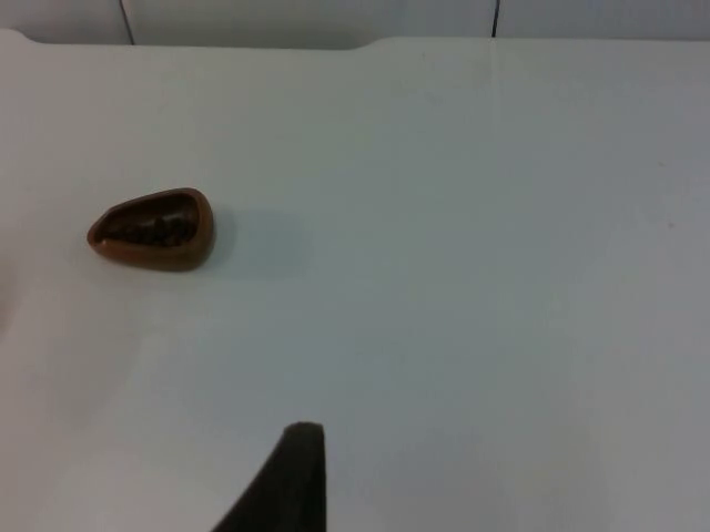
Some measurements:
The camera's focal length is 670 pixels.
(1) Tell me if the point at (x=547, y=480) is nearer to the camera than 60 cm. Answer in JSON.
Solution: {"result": true}
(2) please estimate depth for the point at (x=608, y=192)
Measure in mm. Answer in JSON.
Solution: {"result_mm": 557}
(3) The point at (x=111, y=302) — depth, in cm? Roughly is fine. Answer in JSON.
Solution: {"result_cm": 50}
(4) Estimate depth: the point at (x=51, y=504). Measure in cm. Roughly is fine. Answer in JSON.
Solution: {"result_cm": 40}
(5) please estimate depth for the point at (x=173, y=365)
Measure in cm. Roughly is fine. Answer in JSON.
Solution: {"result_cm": 46}
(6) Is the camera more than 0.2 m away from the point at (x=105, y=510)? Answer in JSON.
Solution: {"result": true}
